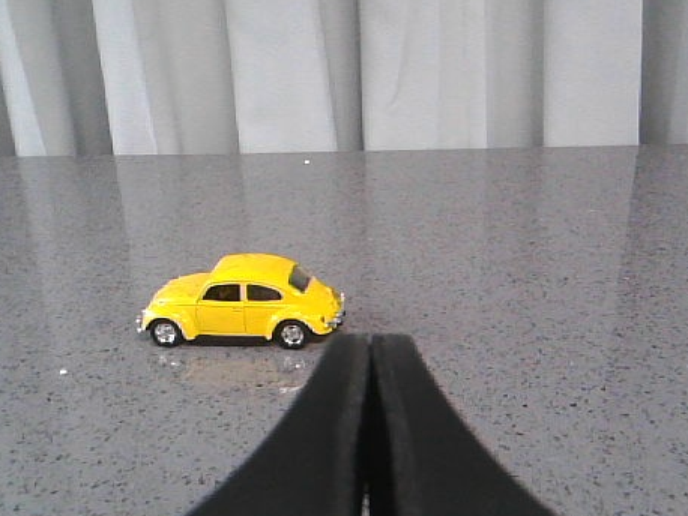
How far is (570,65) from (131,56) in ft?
1.433

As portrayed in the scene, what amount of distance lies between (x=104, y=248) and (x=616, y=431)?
1.225ft

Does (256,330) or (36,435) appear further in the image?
(256,330)

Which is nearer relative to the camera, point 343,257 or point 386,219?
point 343,257

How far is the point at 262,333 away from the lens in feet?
1.311

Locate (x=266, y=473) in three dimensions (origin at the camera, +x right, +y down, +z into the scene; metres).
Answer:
(-0.008, 0.022, 0.076)

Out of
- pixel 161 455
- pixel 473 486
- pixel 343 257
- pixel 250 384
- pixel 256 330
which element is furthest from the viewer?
pixel 343 257

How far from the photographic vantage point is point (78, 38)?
0.754 meters

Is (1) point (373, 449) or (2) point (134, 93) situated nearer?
(1) point (373, 449)

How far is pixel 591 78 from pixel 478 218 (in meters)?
0.247

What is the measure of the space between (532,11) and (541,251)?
313mm

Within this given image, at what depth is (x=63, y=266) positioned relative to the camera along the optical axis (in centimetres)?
51.3

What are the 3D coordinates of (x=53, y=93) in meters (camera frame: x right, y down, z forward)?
(-0.301, -0.171, 0.773)

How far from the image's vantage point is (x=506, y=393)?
0.350m

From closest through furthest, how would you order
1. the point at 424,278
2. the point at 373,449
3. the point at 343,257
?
the point at 373,449, the point at 424,278, the point at 343,257

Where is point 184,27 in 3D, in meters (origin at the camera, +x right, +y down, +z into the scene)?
(-0.160, -0.230, 0.734)

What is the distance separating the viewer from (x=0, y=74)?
2.520 ft

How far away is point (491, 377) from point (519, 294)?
0.309 feet

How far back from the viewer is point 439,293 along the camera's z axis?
1.476 ft

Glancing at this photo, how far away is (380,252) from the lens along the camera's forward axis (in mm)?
513

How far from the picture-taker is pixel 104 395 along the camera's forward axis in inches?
14.47

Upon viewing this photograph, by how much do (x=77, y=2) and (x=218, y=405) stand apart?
544 mm

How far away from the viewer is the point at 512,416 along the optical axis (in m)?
0.333
